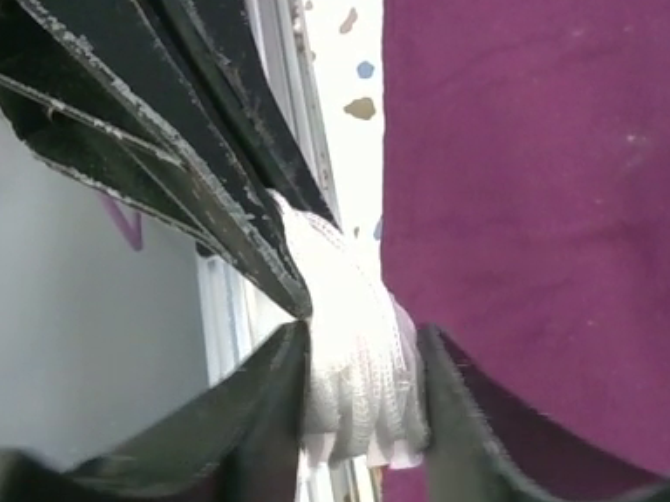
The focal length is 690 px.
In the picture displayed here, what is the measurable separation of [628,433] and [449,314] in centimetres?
10.6

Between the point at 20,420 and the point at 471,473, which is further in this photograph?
the point at 20,420

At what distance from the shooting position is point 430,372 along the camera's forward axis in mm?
122

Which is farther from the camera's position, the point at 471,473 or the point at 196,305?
the point at 196,305

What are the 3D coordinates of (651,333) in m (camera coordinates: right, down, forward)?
(0.138, 0.036, 0.291)

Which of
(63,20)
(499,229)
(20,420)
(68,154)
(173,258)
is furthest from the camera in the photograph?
(20,420)

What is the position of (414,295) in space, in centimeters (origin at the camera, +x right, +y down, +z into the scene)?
(4.3, 2.4, 37.3)

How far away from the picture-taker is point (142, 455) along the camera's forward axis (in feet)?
0.256

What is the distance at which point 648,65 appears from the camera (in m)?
0.312

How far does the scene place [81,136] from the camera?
0.157 m

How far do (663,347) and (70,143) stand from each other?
248 mm

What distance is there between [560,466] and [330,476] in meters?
0.339

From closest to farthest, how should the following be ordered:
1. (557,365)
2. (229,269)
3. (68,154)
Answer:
(68,154), (557,365), (229,269)

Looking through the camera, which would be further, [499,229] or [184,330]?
[184,330]

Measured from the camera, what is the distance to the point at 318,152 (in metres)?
0.443

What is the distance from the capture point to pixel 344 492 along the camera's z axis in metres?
0.385

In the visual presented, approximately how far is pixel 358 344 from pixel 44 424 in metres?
0.527

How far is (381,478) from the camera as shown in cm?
36.5

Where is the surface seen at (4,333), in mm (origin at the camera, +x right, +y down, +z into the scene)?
(-302, 76, 637)

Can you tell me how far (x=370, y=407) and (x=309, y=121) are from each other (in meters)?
0.353

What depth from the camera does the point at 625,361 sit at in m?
0.296

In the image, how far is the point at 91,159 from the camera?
15.5 centimetres

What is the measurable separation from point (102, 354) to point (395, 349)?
472 millimetres
